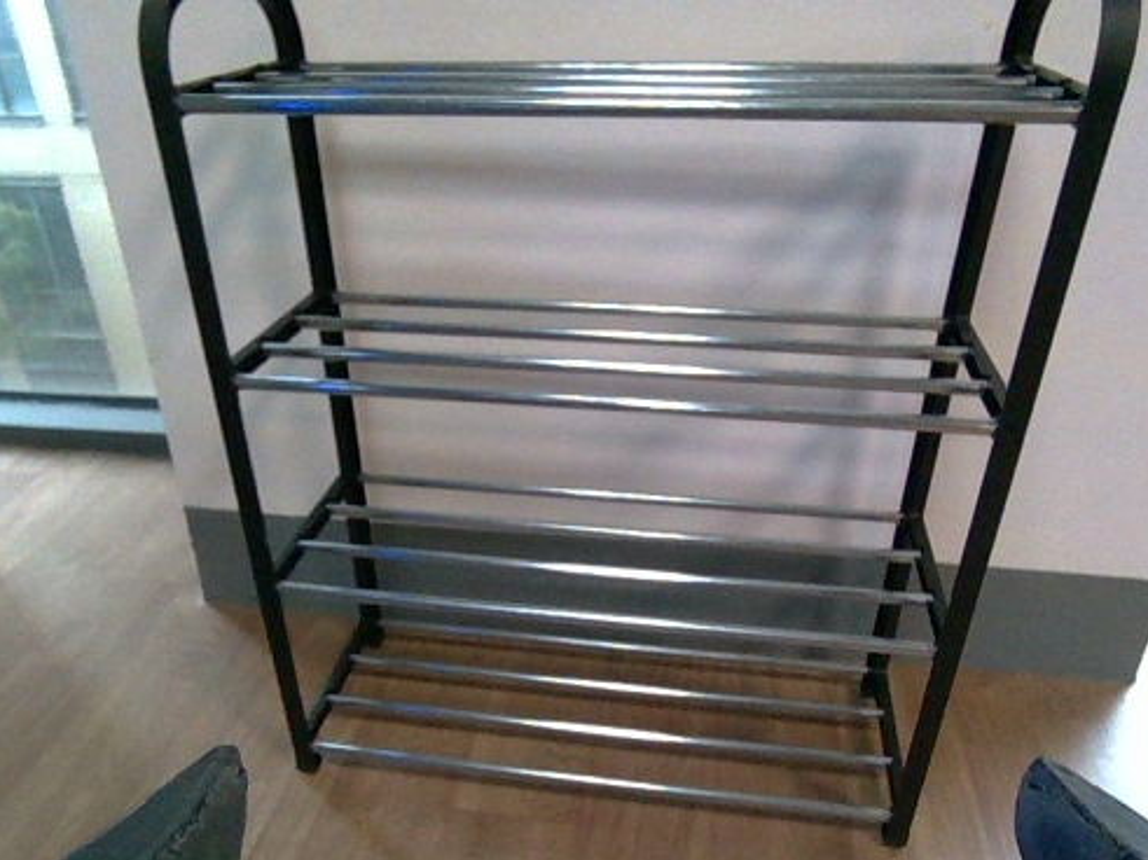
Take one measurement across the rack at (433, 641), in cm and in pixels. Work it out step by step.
Real size ≈ 48.5 cm
Opposite edges: (220, 422), (1027, 422)
Apparent size = 1027 - 220 = 807 px
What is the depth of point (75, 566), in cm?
107.8
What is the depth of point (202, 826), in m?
0.087
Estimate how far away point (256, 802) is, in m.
0.765
